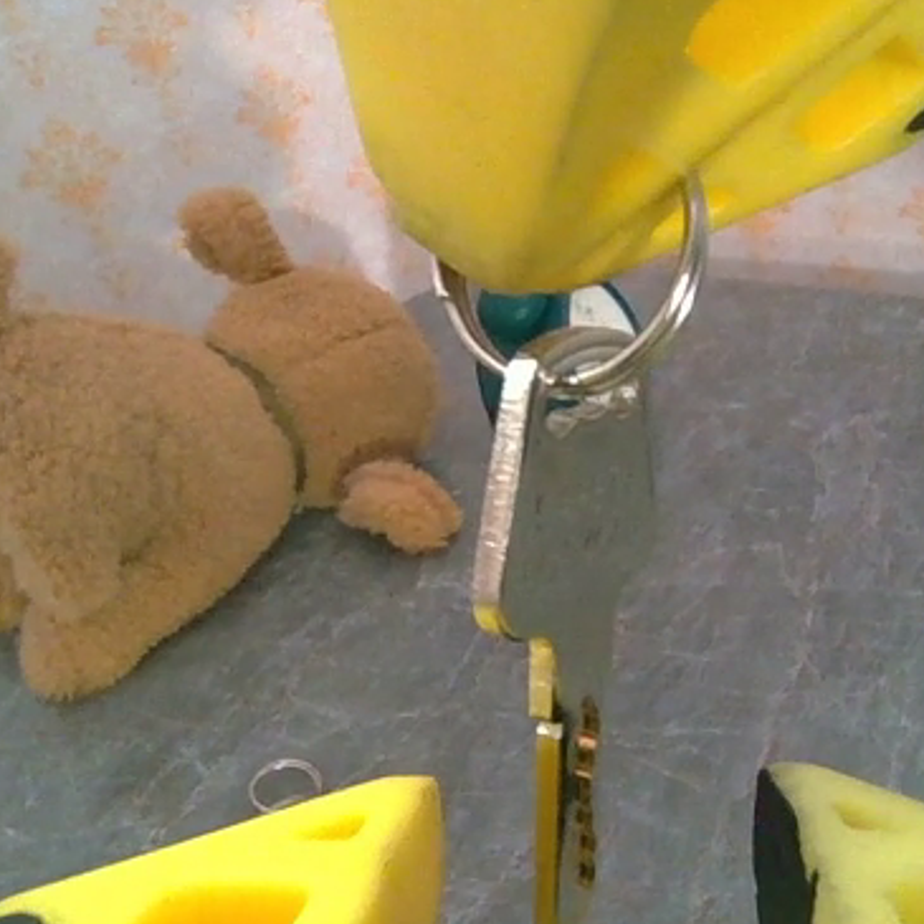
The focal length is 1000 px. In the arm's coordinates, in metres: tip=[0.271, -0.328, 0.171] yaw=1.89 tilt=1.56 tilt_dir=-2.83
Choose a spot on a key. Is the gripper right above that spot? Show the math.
Key: at (573, 540)
Where the gripper would land: (592, 821)
Offset right in the image ≈ 0.003 m
Offset up in the image ≈ 0.002 m
Image right, in the arm's axes = (cos(yaw), sin(yaw)) = (cos(1.89), sin(1.89)) = (-0.314, 0.949)
Image up, in the arm's axes = (-sin(yaw), cos(yaw)) = (-0.949, -0.314)
Move = offset right × image right + offset up × image up = 0.003 × (-0.314, 0.949) + 0.002 × (-0.949, -0.314) = (-0.003, 0.002) m
New position = tip + move = (0.271, -0.328) + (-0.003, 0.002) = (0.268, -0.326) m
Distance to move = √((-0.003)² + 0.002²) = 0.004 m
Lined up (within 0.02 m)? 0.004 < 0.02, so yes
